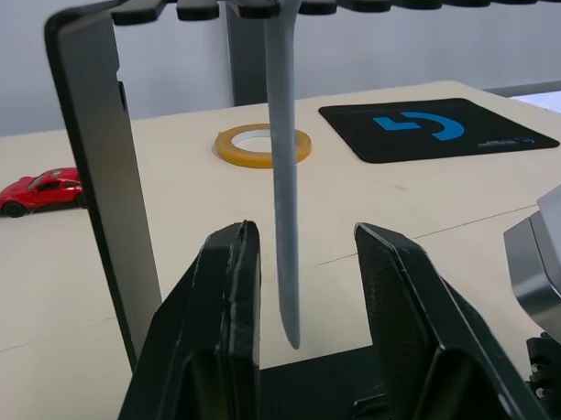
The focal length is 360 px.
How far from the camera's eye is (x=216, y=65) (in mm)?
699

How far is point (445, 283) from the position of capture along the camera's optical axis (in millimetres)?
66

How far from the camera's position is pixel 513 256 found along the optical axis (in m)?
0.102

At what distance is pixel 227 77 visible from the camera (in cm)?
71.6

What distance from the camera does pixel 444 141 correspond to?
0.443 metres

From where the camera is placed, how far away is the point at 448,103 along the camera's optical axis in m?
0.578

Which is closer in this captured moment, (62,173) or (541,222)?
(541,222)

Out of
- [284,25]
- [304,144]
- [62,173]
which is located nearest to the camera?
[284,25]

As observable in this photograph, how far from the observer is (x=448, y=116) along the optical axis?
52.3 cm

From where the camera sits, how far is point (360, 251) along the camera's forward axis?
9.7 centimetres

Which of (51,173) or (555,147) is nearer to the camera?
(51,173)

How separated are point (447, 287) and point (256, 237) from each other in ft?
0.144

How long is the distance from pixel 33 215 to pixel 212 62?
48.6 centimetres

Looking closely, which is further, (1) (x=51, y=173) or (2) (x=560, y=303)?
(1) (x=51, y=173)

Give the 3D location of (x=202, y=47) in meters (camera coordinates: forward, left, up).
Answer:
(0.674, 0.150, 0.310)

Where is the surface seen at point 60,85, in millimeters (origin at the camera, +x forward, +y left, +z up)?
(56, 35, 20)

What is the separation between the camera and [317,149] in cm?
43.0

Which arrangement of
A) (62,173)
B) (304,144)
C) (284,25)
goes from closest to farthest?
(284,25) → (62,173) → (304,144)

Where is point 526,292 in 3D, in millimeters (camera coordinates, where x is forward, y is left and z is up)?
(91, -62, -21)

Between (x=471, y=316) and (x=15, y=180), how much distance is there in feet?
1.443

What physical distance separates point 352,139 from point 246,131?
0.442ft

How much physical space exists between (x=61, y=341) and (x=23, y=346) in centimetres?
2.1
